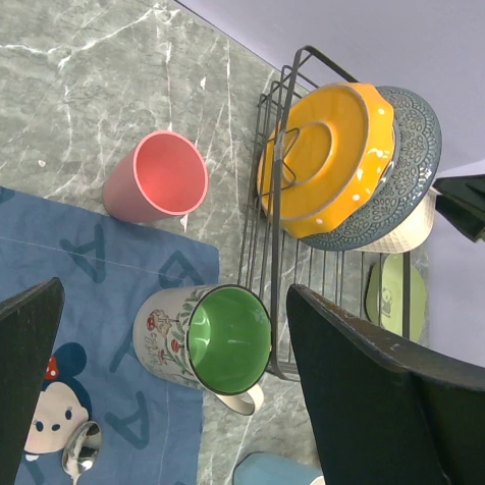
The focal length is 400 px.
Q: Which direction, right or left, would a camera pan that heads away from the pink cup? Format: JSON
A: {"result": "right"}
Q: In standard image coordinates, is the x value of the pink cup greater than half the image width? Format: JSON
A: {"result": "no"}
